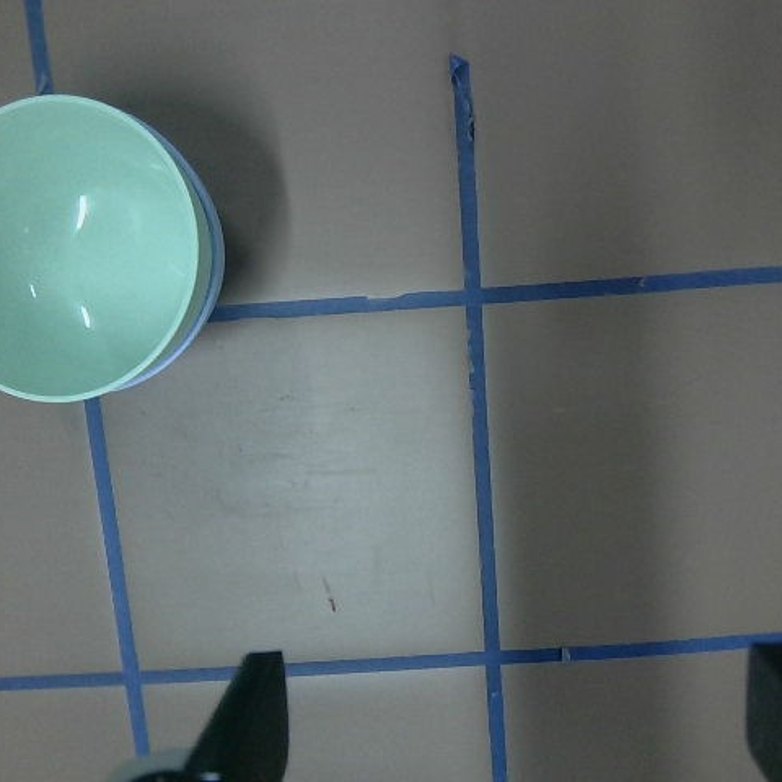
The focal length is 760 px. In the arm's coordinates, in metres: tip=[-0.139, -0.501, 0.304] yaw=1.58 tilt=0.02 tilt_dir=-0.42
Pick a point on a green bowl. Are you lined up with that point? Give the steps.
Green bowl: pixel (69, 232)
Going straight down, the gripper lands at: (480, 422)
Error right in the picture: about -0.234 m
Error up in the picture: about 0.120 m
Picture right, in the arm's axes = (cos(yaw), sin(yaw)) = (cos(1.58), sin(1.58)) = (-0.009, 1.000)
Picture up, in the arm's axes = (-sin(yaw), cos(yaw)) = (-1.000, -0.009)
Move = error right * picture right + error up * picture up = -0.234 * (-0.009, 1.000) + 0.120 * (-1.000, -0.009) = (-0.118, -0.235) m
New position = tip + move = (-0.139, -0.501) + (-0.118, -0.235) = (-0.257, -0.736) m
Distance to move = sqrt((-0.118)^2 + (-0.235)^2) = 0.263 m
Lined up (within 0.02 m)? 0.263 >= 0.02, so no
